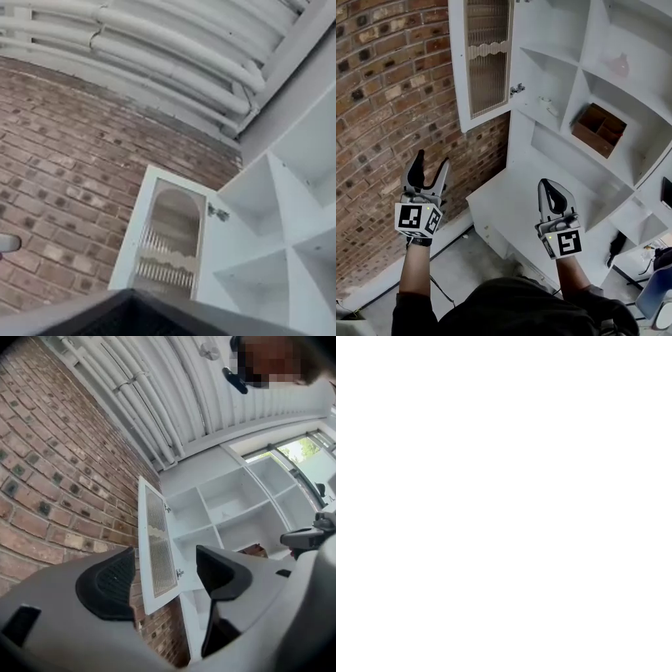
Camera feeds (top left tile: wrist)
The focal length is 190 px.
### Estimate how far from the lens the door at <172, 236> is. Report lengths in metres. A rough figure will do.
Roughly 0.58 m from the viewpoint.

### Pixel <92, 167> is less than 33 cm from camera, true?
nope

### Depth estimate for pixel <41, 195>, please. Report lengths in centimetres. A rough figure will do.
Its depth is about 58 cm.

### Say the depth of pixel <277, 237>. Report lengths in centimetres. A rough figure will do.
Somewhere near 65 cm.

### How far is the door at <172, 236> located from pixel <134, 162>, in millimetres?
The distance is about 420 mm.

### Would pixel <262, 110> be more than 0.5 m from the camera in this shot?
yep

